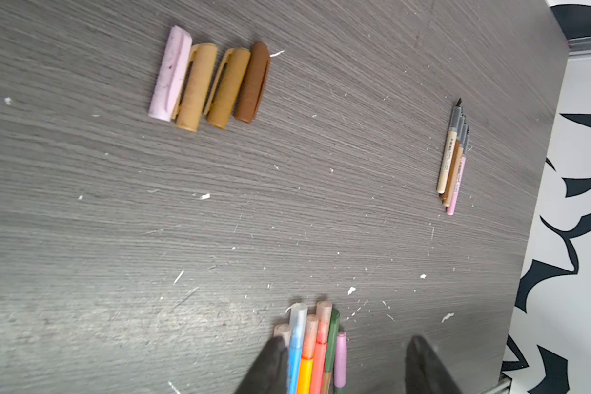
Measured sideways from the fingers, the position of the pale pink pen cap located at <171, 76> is 107 mm to the left.
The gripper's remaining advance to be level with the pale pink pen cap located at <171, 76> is 148 mm.
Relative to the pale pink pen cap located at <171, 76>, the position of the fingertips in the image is lower.
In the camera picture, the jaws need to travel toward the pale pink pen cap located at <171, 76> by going up.
